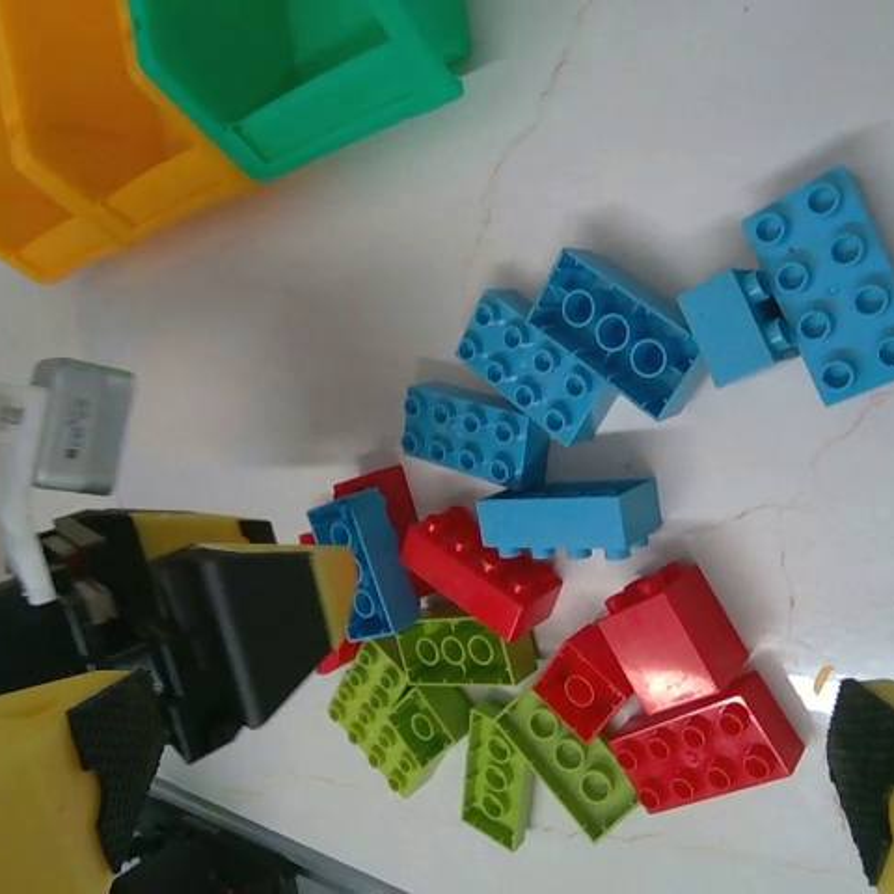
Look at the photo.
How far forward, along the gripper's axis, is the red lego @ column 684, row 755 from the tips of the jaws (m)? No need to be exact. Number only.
0.12
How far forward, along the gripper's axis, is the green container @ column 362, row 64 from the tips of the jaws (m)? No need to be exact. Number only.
0.24
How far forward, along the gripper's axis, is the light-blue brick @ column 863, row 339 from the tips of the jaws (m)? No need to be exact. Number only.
0.13
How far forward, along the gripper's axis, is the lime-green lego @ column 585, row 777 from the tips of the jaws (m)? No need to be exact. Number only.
0.14
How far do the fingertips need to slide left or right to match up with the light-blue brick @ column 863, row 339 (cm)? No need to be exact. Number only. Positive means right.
11
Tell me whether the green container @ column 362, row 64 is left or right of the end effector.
left
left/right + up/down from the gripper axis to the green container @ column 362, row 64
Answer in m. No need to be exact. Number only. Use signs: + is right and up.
(-0.05, 0.08)
